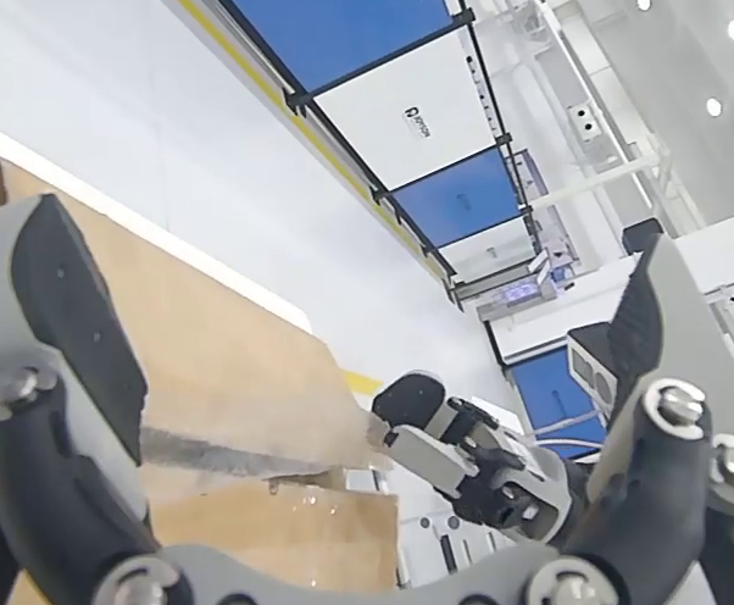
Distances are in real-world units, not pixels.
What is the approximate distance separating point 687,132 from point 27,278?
32.542 ft

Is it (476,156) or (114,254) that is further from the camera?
(476,156)

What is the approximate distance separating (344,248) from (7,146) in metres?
3.11

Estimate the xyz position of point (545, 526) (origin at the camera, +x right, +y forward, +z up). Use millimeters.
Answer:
(109, 378, -136)

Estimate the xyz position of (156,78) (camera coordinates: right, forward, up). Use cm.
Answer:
(-75.7, 198.6, 79.9)

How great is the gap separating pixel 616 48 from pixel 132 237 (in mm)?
10255

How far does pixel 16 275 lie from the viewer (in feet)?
0.27

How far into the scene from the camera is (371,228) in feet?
13.99

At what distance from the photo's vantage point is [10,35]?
1347 millimetres

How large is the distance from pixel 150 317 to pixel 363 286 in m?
3.32

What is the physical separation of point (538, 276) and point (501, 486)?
6873mm

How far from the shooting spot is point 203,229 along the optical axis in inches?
78.35

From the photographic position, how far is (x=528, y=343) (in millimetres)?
6956

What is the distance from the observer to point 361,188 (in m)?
4.31

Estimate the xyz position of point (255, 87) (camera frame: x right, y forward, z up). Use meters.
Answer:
(-0.581, 2.919, 1.121)

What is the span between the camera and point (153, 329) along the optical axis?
29.8 cm

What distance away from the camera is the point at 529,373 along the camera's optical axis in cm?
719.3

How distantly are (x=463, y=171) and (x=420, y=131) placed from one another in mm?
761

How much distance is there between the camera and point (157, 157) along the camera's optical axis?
1.85 meters
